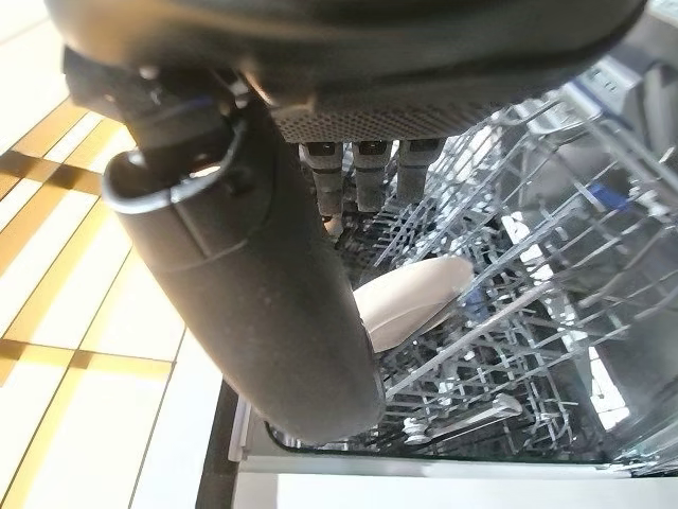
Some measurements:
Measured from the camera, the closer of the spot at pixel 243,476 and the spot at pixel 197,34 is the spot at pixel 197,34.
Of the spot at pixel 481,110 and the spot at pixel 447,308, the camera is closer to the spot at pixel 481,110.
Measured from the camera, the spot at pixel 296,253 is 6.3 centimeters away.
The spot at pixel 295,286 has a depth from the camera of 6.4 centimeters.
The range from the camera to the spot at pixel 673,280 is 27.0 centimeters.
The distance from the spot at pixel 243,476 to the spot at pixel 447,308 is 24.0 centimeters.
